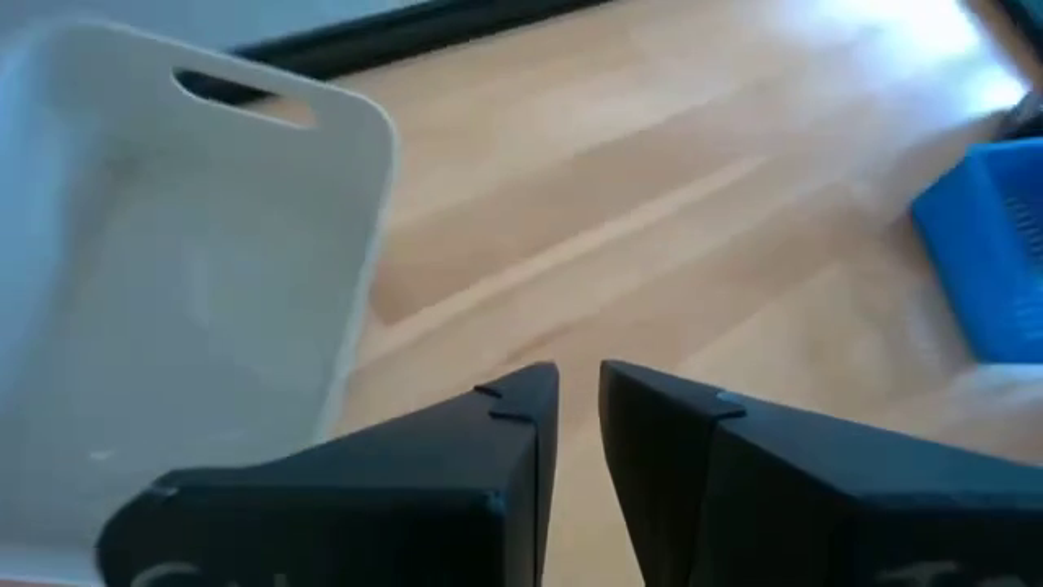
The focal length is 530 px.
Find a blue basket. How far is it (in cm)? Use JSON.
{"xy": [980, 209], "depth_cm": 35.6}
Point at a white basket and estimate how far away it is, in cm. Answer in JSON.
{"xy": [189, 209], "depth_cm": 26.4}
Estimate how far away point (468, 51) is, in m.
0.342
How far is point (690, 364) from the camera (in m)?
0.322
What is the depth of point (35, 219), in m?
0.225
